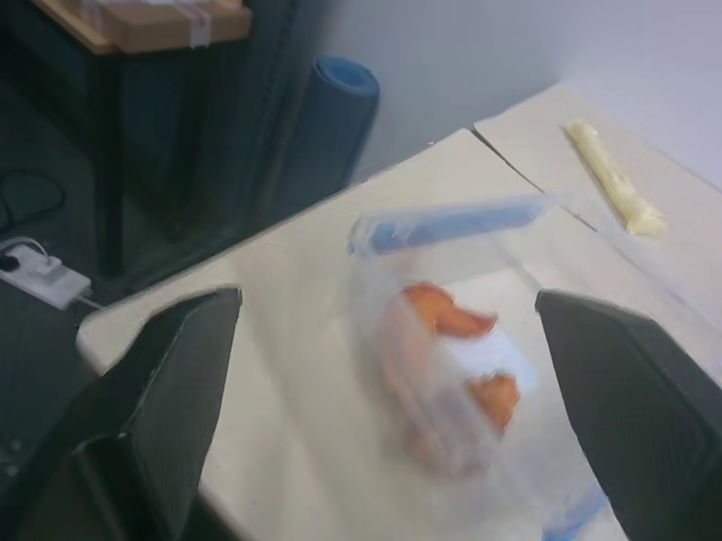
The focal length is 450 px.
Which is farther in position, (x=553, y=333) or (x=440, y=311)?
(x=440, y=311)

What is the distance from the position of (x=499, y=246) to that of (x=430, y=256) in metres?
0.069

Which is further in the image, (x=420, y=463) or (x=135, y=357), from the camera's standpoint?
(x=420, y=463)

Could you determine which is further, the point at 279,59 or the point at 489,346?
the point at 279,59

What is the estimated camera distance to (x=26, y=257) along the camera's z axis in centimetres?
98.4

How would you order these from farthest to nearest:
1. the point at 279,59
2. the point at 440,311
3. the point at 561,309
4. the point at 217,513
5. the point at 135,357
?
the point at 279,59 > the point at 440,311 > the point at 217,513 > the point at 561,309 > the point at 135,357

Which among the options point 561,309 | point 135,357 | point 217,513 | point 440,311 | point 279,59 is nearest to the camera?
point 135,357

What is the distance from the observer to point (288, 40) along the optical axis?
818 mm

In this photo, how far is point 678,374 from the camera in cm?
6.5

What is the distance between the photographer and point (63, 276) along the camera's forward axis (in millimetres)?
984

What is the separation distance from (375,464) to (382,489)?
0.012m

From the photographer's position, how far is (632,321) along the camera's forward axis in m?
0.075

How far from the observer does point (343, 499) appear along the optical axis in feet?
0.653

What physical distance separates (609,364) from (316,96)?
91.1 centimetres

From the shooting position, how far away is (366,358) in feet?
0.812

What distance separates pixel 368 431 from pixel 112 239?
35.20 inches

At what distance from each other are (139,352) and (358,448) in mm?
168

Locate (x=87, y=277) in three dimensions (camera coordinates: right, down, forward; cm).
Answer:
(-62.6, 1.3, 101.0)

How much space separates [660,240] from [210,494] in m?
0.492

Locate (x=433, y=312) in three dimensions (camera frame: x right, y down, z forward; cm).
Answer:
(4.3, 2.4, 26.3)

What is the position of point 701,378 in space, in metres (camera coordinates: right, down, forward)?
(0.050, 0.016, 0.064)

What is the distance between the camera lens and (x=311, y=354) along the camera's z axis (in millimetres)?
240

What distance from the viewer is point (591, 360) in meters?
0.082
